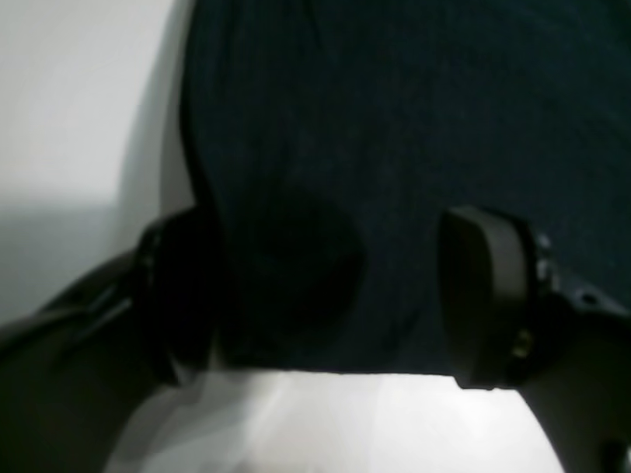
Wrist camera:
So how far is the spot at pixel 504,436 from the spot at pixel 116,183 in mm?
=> 134 millimetres
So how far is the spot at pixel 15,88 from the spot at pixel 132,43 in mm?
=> 30 millimetres
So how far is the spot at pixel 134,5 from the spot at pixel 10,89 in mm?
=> 38 millimetres
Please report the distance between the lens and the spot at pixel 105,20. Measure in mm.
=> 112 millimetres
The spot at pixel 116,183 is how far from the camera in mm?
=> 106 millimetres
